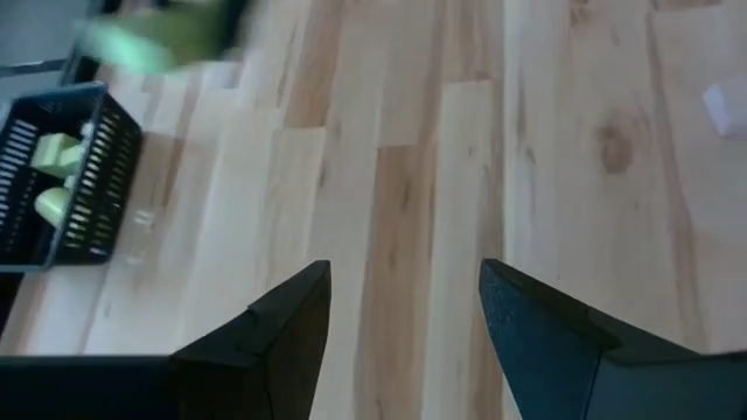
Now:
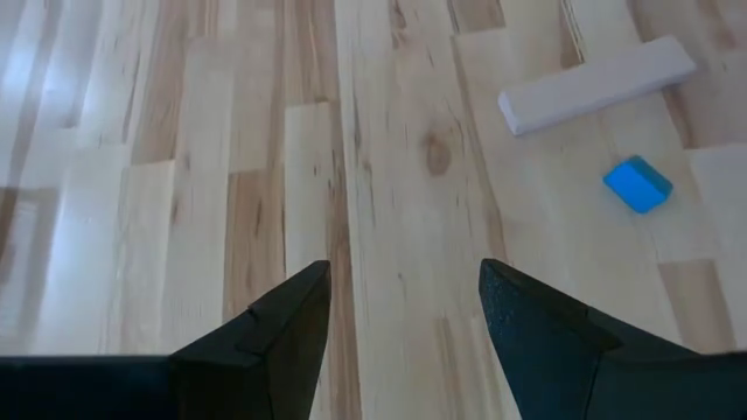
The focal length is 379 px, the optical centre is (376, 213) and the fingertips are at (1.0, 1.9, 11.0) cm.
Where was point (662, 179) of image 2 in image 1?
out of view
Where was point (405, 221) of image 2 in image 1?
[570, 219]
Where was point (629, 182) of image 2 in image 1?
out of view
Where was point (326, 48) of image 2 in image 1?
[491, 21]
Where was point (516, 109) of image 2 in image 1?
[729, 105]
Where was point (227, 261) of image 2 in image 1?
[371, 235]
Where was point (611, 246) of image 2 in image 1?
out of view
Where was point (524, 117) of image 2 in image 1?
[737, 115]
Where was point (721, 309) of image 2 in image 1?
out of view
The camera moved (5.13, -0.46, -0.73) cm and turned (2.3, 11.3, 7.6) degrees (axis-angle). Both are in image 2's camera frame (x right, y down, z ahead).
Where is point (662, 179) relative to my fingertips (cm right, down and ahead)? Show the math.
In image 1: out of view, so can't triangulate
Depth by eye ≈ 22.7 cm
Right of the camera ≈ 17.3 cm
Down from the camera ≈ -2.0 cm
From the fingertips = (right, down, depth) - fingertips = (17.3, -2.0, 22.7) - (1.0, 1.9, 11.0) = (16.3, -3.9, 11.7) cm
Between the fingers? no
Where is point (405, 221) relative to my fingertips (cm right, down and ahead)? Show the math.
In image 1: (570, 219)
Lens distortion: small
Without the rotation = (570, 219) rotated by (-2.3, -11.3, -7.6) degrees = (484, 214)
Disparity in x = 484 - 405 = 79 px
Pixels from centre = 484 - 376 = 108 px
Depth = (focal length × move right - pixels from centre × move ahead) / disparity = (379 × 5.13 - 108 × (-0.73)) / 79 = (1944.27 - (-78.84)) / 79 = 2023.11 / 79 = 25.6 cm
Right of the camera = (x - centre x) × depth / focal length = (405 - 376) × 25.6 / 379 = 2.0 cm
Down from the camera = (y - centre y) × depth / focal length = (221 - 213) × 25.6 / 379 = 0.5 cm
From the fingertips = (right, down, depth) - fingertips = (2.0, 0.5, 25.6) - (1.0, 1.9, 11.0) = (1.0, -1.4, 14.6) cm
Between the fingers? no
